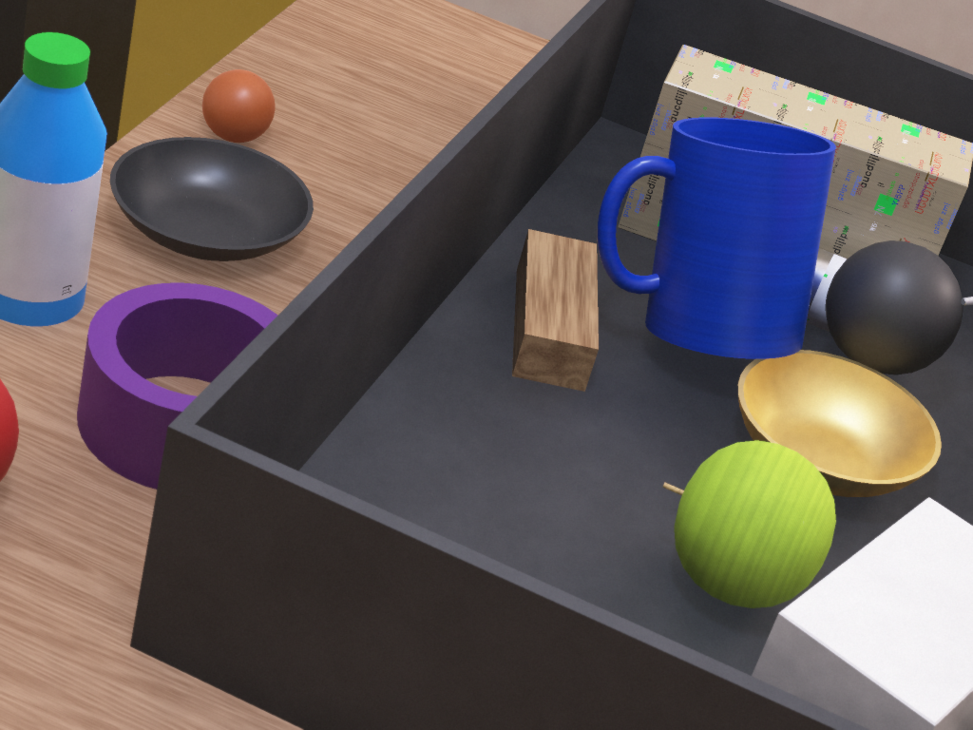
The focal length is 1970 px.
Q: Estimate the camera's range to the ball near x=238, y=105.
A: 114.2 cm
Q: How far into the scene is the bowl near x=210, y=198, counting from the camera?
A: 110.9 cm
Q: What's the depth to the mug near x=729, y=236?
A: 101.9 cm
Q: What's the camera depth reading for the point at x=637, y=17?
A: 125.3 cm
